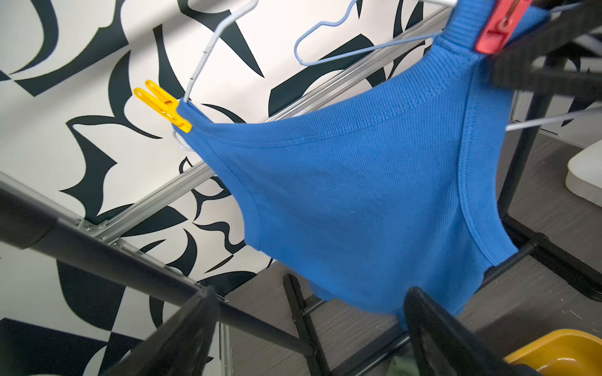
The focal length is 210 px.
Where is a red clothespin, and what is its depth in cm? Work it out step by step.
Pixel: (488, 37)
Opposite edges: (490, 17), (513, 31)
Apparent span = √((513 − 490)² + (31 − 17)²) = 27 px
True span ≈ 1.4 cm
Depth = focal length × true span / apparent span = 210 × 1.4 / 27 = 10.9 cm
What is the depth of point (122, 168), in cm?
41.4
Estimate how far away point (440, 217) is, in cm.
20.7
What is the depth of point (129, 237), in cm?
49.1
